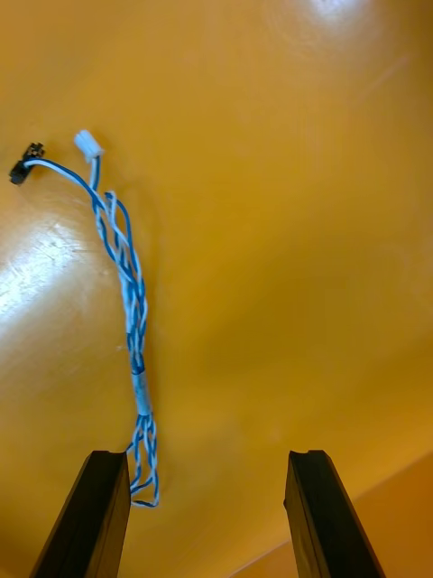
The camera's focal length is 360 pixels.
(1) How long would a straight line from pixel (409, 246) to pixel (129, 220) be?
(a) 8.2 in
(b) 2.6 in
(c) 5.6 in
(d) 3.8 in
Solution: (d) 3.8 in
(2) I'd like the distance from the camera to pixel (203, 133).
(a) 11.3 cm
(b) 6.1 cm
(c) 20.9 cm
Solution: (a) 11.3 cm
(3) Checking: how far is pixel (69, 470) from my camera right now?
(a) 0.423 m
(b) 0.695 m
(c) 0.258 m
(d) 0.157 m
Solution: (d) 0.157 m
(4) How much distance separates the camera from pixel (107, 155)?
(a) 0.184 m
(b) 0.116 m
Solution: (b) 0.116 m
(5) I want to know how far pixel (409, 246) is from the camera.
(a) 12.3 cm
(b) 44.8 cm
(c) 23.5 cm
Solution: (a) 12.3 cm
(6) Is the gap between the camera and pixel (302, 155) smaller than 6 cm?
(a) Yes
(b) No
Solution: (b) No
